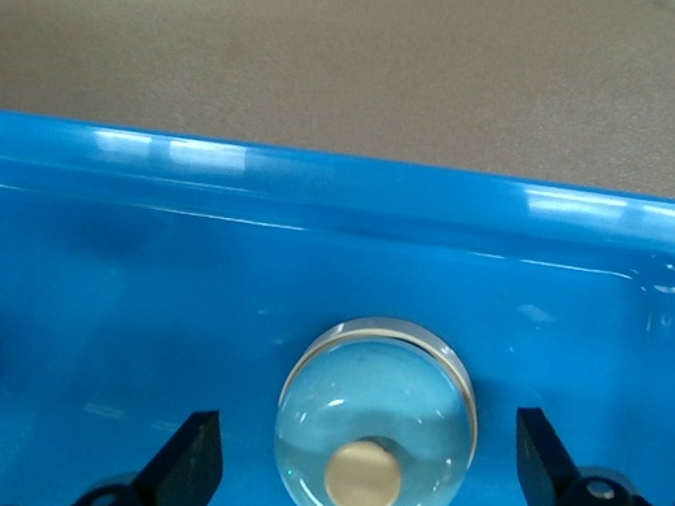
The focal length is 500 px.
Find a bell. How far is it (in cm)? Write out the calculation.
Pixel: (375, 426)
Opposite edges: (275, 429), (477, 429)
Size in pixels = 477 − 275 = 202 px
True size ≈ 5.9 cm
Depth = focal length × true size / size in pixels = 500 × 5.9 / 202 = 14.6 cm
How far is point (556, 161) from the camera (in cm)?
15.9
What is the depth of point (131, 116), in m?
0.168
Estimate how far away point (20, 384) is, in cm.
17.8
